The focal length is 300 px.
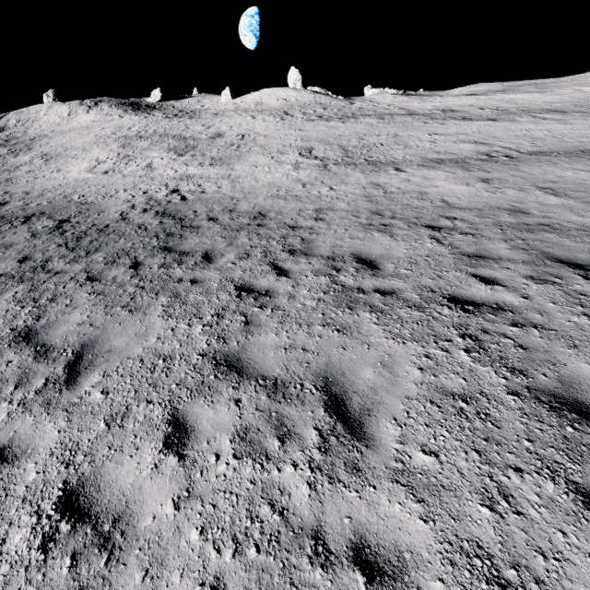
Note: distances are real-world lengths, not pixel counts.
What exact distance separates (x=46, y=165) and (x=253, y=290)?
32883 mm

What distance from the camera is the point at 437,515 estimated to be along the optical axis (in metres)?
2.50

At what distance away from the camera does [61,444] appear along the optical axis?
11.3 feet

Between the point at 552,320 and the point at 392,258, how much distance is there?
125 inches

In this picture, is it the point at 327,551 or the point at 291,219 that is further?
the point at 291,219

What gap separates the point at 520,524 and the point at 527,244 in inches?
256

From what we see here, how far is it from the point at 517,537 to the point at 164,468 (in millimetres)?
3208

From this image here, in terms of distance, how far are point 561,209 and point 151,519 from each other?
39.1 feet

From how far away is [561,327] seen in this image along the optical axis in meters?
4.29

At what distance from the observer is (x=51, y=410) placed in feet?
12.8

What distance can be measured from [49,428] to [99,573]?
6.64 feet

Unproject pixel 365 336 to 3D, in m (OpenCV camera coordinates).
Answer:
(1.09, 0.63, 4.55)

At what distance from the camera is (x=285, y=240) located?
8609 mm

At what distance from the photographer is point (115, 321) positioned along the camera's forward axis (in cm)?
555

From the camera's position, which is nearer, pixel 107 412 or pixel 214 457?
pixel 214 457

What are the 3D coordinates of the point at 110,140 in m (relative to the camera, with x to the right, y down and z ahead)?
(-21.83, -18.24, 34.84)

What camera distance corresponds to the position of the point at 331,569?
2.28 meters

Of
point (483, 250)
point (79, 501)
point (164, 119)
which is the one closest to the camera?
point (79, 501)

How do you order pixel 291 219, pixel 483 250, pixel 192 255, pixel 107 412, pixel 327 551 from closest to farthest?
pixel 327 551, pixel 107 412, pixel 483 250, pixel 192 255, pixel 291 219

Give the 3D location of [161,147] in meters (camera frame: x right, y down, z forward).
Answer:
(-13.20, -14.66, 29.23)

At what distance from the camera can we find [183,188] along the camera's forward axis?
16797mm

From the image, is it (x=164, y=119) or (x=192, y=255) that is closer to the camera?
(x=192, y=255)

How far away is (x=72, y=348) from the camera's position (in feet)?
16.4
